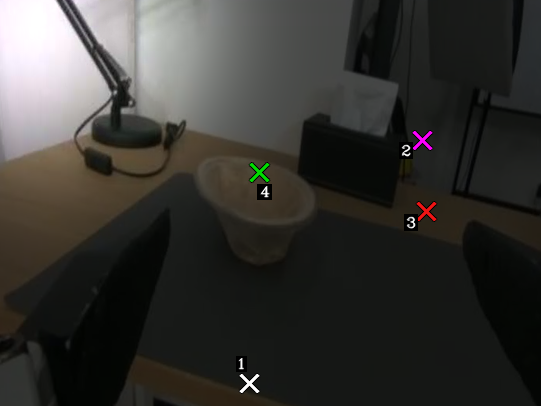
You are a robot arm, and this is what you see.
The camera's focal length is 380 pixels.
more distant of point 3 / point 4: Point 3
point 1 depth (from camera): 32.8 cm
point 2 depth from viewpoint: 312.3 cm
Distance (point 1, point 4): 30.2 cm
